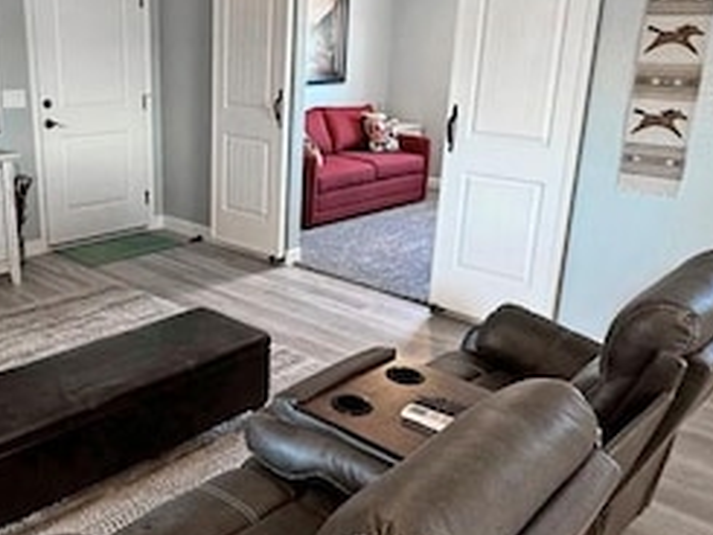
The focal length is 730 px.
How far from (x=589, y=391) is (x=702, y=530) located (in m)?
1.13

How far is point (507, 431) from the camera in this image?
3.75 ft

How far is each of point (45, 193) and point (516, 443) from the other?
4.52m

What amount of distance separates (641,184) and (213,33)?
9.60 feet

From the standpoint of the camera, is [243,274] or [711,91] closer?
[711,91]

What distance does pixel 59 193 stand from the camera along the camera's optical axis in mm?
4938

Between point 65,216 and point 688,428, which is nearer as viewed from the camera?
point 688,428

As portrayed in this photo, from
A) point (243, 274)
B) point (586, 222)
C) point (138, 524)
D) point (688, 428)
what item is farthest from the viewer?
point (243, 274)

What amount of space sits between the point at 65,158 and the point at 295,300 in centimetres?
202

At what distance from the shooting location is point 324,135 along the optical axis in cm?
659

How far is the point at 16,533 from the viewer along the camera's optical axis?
2187mm

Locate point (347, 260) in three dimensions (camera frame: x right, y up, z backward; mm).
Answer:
(-112, 55, -5254)

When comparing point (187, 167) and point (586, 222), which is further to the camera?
point (187, 167)

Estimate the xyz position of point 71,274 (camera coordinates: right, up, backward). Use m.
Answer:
(-1.90, -0.05, -4.54)

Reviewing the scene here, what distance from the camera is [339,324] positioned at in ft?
13.4

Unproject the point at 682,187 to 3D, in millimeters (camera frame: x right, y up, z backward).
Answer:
(1431, 367, -3586)

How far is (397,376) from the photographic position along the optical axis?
7.54 ft

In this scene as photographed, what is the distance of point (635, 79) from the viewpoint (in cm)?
360

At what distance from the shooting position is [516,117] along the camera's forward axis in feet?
12.8

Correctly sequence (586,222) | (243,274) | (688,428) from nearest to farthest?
1. (688,428)
2. (586,222)
3. (243,274)

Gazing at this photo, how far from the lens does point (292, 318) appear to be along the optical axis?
162 inches

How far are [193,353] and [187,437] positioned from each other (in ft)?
0.99

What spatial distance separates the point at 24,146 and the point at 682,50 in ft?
12.6
